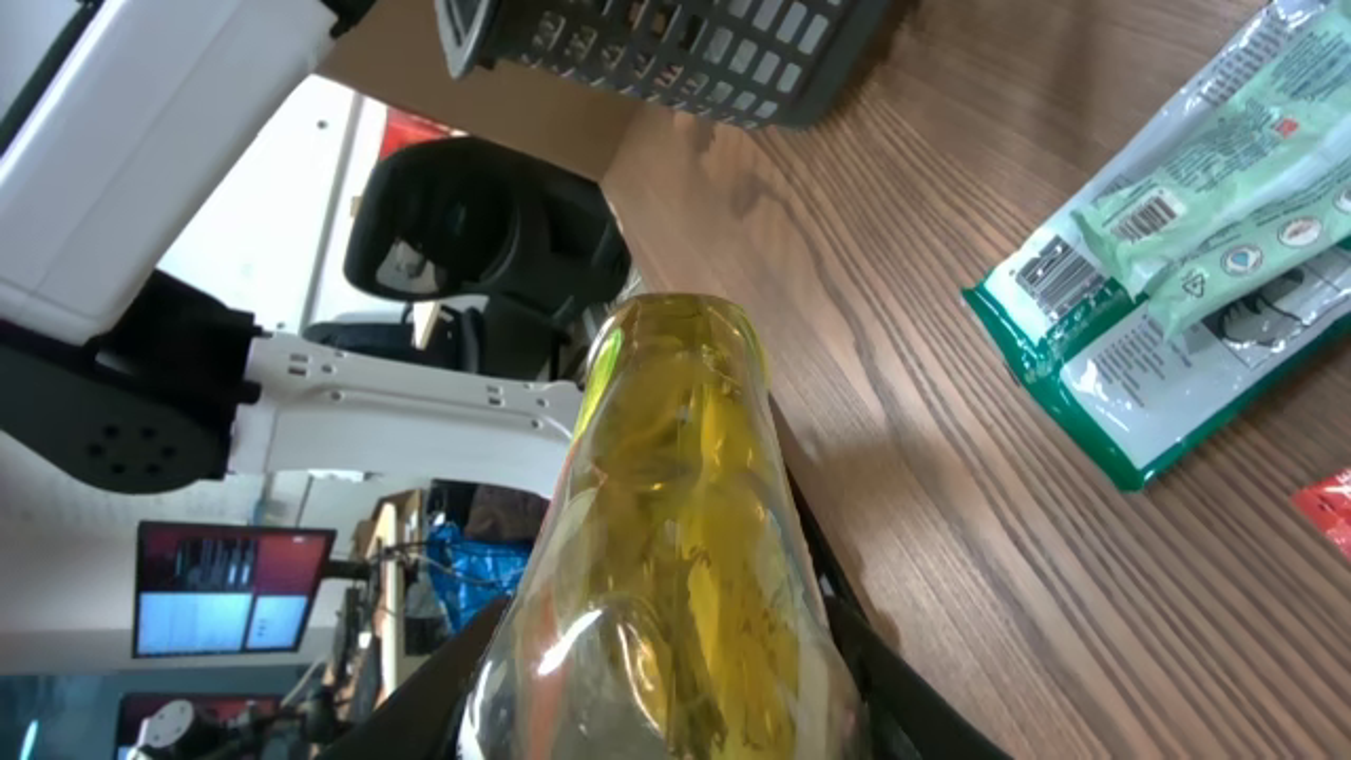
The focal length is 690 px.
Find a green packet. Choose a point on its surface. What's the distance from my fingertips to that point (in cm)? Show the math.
Where the fingertips would meet: at (667, 630), depth ≈ 9.5 cm
Green packet: at (1269, 144), depth ≈ 26.7 cm
Forward = object depth - fingertip depth = 26.7 - 9.5 = 17.2 cm
Right of the fingertips ≈ 23.7 cm
Down from the fingertips ≈ -12.7 cm
Straight-line distance = √(forward² + right² + down²) = √(17.2² + 23.7² + (-12.7)²) = 31.9 cm
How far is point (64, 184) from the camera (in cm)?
24.2
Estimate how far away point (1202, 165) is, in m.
0.282
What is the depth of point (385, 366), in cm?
38.5
